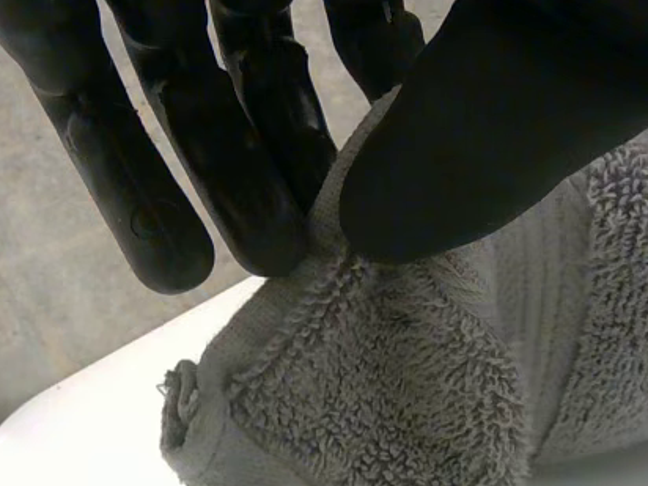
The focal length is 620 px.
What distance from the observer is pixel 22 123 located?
1.921 ft

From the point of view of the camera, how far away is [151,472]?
0.393 m

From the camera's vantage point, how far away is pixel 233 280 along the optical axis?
0.658 meters

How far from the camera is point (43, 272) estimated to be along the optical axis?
2.038ft

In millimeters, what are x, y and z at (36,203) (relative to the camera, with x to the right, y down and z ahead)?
(-277, -37, 605)

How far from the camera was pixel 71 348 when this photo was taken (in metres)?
0.644

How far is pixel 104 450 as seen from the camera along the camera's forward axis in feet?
1.491

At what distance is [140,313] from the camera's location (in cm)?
65.0

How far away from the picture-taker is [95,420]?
0.514 metres

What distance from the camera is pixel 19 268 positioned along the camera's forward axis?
616 millimetres
